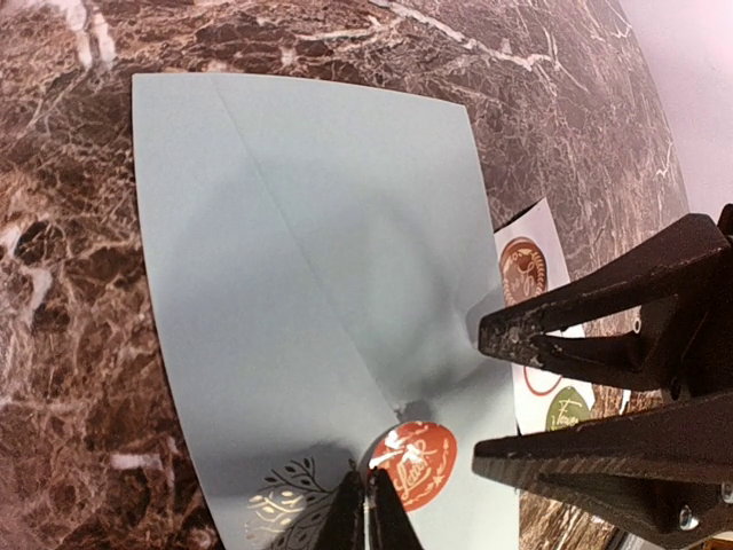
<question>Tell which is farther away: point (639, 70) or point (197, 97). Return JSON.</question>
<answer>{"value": "point (639, 70)"}</answer>
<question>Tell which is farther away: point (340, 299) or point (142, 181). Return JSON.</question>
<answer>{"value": "point (340, 299)"}</answer>
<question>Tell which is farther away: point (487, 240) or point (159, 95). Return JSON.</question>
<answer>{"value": "point (487, 240)"}</answer>
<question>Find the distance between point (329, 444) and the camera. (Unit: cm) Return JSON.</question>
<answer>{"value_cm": 9.2}</answer>
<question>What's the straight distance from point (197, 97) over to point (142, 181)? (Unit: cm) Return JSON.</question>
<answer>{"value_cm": 2.4}</answer>
